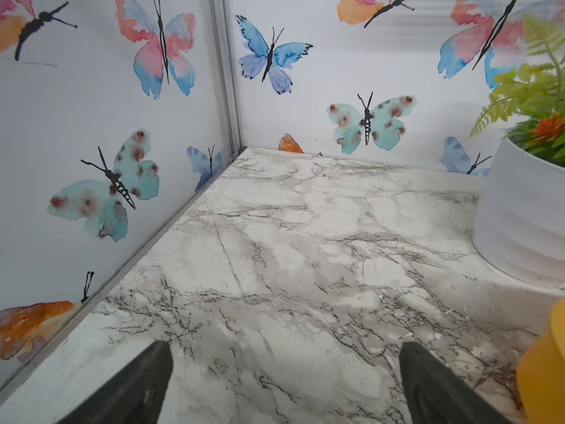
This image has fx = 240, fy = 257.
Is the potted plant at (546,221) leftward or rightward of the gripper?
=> Right.
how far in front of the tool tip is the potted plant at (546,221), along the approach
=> 11.8 centimetres.
